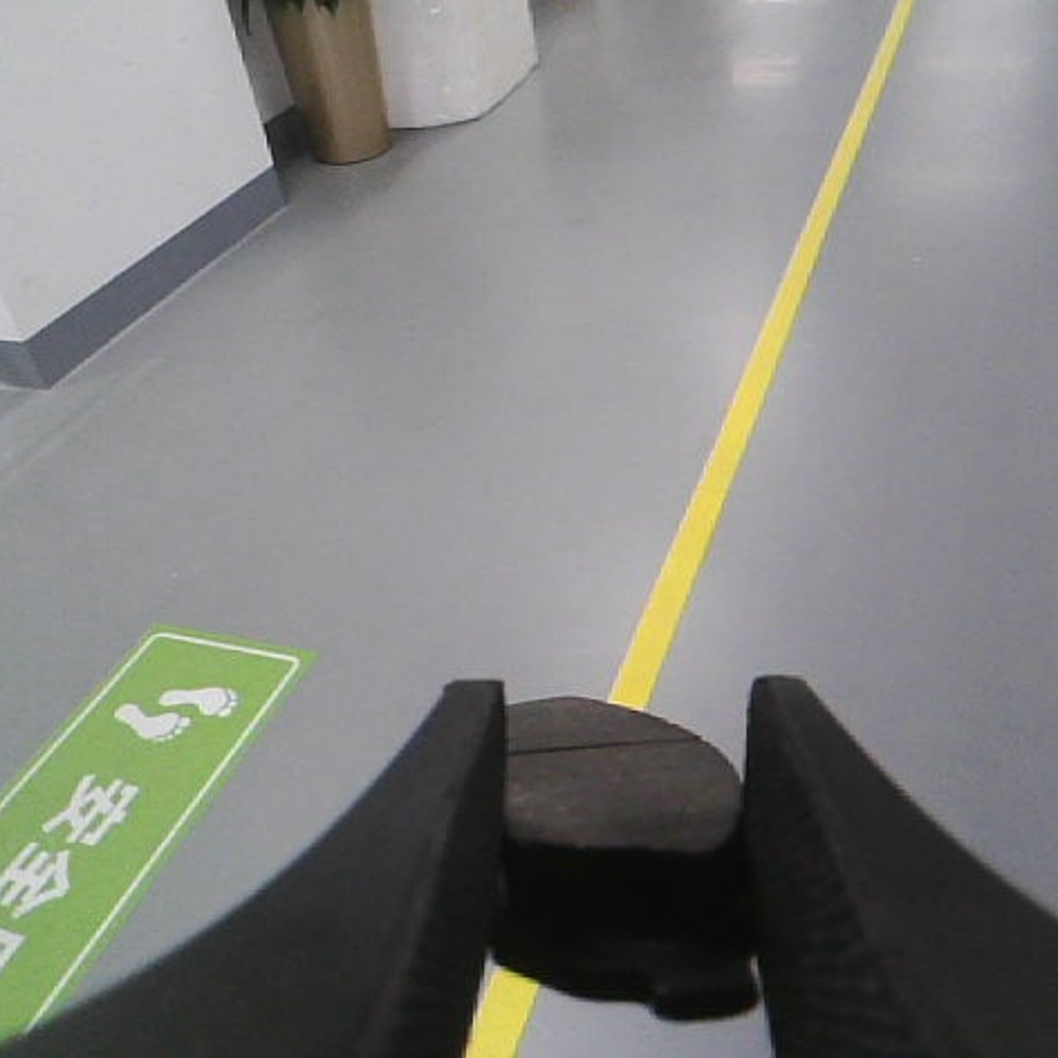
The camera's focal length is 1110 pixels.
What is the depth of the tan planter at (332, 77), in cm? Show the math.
Actual size: about 24.3 cm
Endpoints: (293, 86), (378, 67)
Size in pixels = sqrt((378 - 293)^2 + (86 - 67)^2) = 87 px
Distance from the camera = focal length * actual size / size in pixels = 1110 * 24.3 / 87 = 310.0 cm
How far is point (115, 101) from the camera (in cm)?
242.3
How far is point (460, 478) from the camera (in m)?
1.909
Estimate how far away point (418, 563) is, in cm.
173.1
